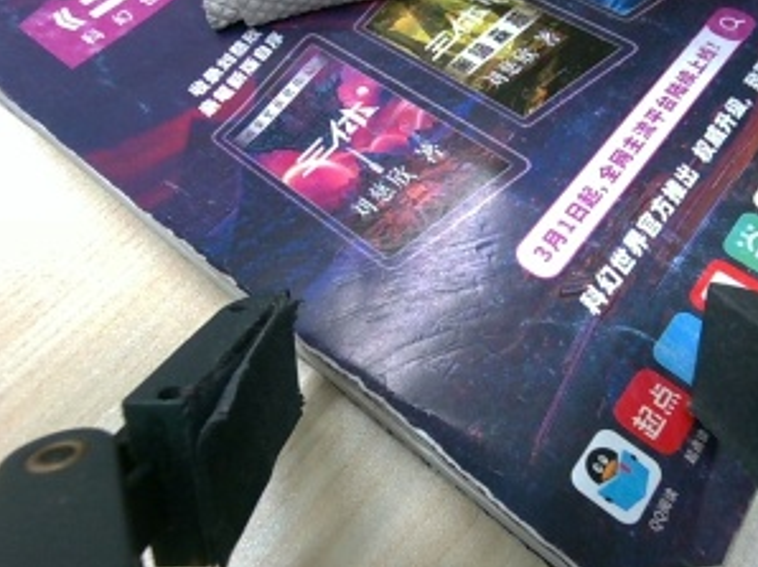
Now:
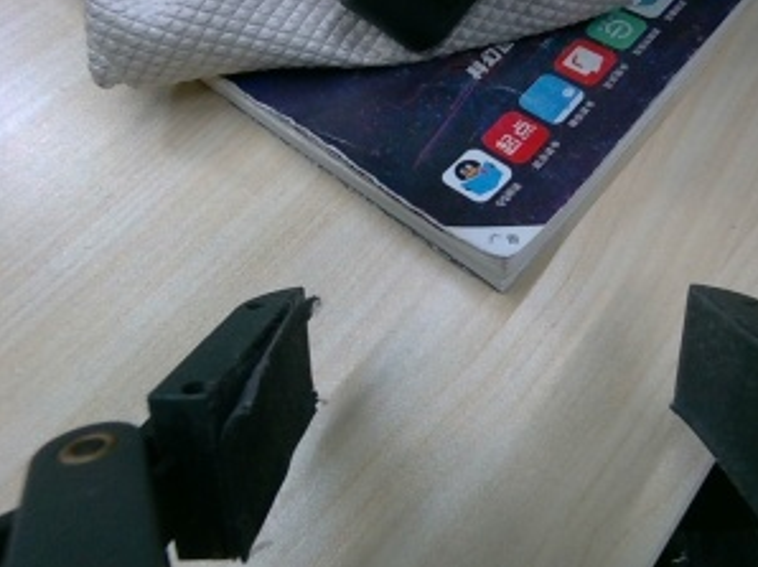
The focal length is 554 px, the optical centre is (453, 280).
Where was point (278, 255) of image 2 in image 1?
hidden
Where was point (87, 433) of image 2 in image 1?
on the gripper
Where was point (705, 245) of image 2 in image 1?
hidden
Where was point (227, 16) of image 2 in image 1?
moved
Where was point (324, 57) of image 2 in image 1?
moved
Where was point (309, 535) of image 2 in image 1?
out of view
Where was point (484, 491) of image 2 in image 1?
out of view
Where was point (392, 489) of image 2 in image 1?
out of view
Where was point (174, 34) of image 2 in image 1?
moved
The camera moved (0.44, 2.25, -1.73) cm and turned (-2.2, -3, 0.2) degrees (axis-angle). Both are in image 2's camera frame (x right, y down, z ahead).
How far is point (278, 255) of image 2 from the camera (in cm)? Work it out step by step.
Match in image 1: hidden, so can't triangulate
Depth by eye ≈ 13.0 cm
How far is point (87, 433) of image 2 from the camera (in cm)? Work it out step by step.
Match in image 1: it moves with the camera, so can't triangulate
Depth by eye ≈ 6.3 cm
